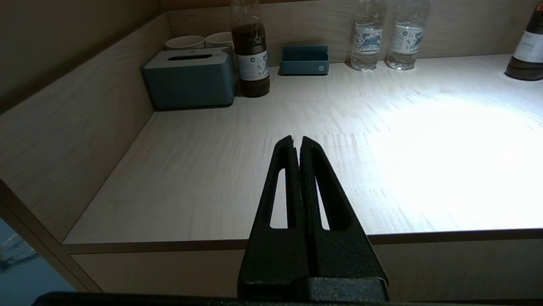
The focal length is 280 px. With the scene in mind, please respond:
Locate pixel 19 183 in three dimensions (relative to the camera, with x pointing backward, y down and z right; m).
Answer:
(-0.268, 0.026, -0.247)

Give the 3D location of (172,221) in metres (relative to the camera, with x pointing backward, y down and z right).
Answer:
(-0.335, 0.078, -0.122)

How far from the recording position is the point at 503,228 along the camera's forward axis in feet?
0.991

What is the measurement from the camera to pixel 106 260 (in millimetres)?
332

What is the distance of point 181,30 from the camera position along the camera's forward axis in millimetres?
661

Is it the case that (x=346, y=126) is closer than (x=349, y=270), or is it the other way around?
(x=349, y=270)

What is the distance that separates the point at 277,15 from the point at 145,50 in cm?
30.3

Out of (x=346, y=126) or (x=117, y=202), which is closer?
(x=117, y=202)

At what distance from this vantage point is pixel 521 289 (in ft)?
1.273

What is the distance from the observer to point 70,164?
0.334 metres

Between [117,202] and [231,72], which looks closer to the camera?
[117,202]

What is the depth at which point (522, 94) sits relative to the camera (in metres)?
0.532

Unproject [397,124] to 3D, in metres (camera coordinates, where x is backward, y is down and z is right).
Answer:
(-0.474, -0.055, 0.213)

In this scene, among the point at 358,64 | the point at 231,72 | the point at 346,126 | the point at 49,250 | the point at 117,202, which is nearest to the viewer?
the point at 49,250

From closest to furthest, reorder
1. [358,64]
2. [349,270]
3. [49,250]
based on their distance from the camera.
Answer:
1. [349,270]
2. [49,250]
3. [358,64]

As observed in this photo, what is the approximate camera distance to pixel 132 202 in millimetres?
364

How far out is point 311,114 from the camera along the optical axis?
51.5 centimetres

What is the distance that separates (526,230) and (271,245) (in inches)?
14.20

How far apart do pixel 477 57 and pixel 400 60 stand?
0.222 m

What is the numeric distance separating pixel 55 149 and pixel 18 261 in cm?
44.2

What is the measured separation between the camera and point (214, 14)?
25.38 inches

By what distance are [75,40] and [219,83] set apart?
22.6 cm

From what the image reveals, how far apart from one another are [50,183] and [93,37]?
0.771 ft
